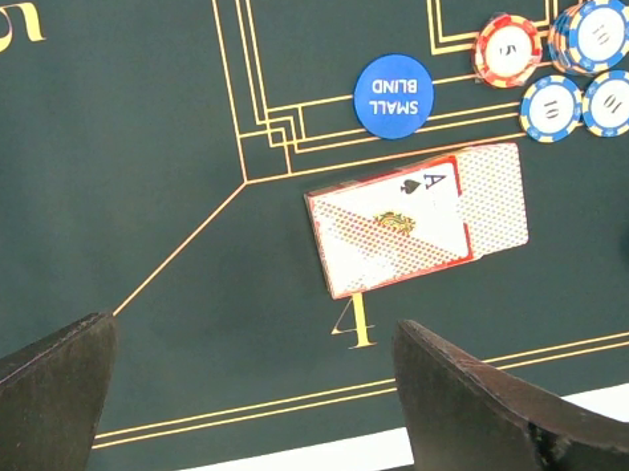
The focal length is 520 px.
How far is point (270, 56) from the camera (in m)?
0.302
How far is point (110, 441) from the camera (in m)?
0.357
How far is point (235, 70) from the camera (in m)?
0.303
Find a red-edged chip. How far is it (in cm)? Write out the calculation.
Location: (508, 51)
Edge pixels: (507, 15), (507, 86)
Size in pixels = 86 - 15 = 71 px
Actual size ≈ 4.0 cm
Depth = focal length · actual size / size in pixels = 520 · 4.0 / 71 = 29.3 cm
